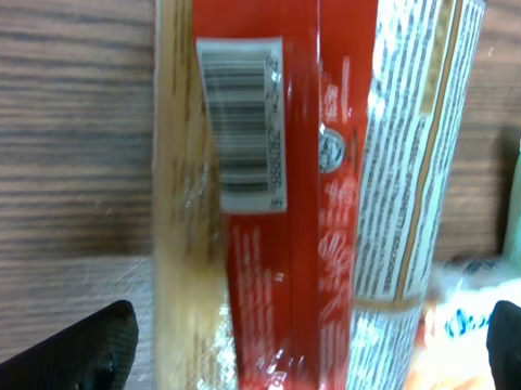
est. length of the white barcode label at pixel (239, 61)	3.3 centimeters
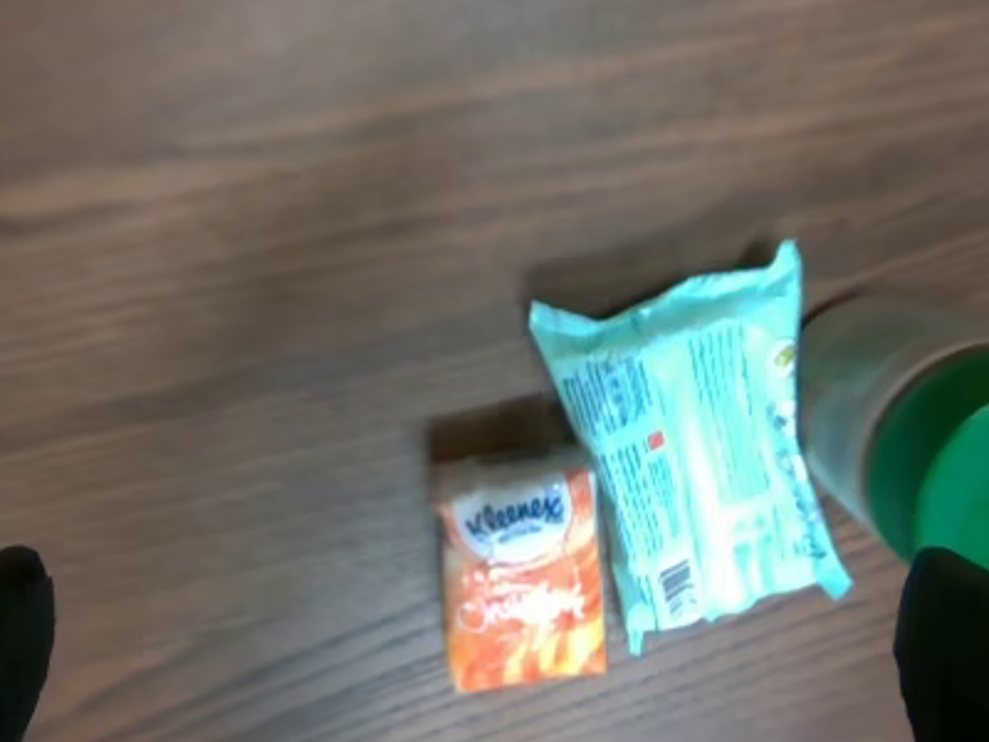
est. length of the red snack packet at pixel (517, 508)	7.3 centimeters
